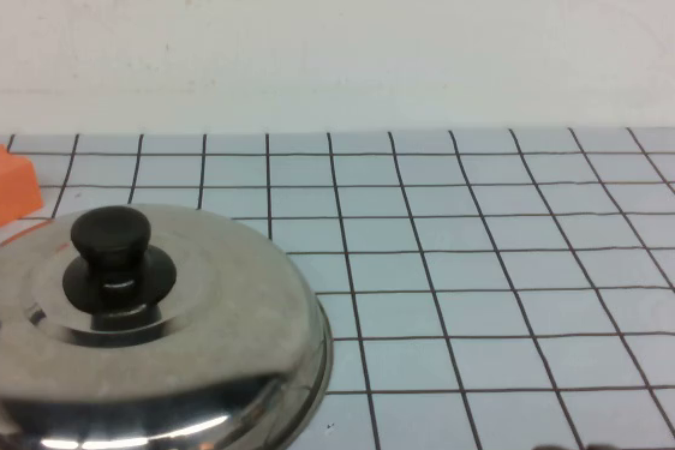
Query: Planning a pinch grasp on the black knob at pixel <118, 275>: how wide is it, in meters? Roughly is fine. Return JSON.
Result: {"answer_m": 0.05}
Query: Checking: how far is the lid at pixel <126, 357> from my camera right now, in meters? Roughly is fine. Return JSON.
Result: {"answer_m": 0.33}
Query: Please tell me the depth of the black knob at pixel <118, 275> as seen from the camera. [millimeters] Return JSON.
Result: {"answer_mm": 352}
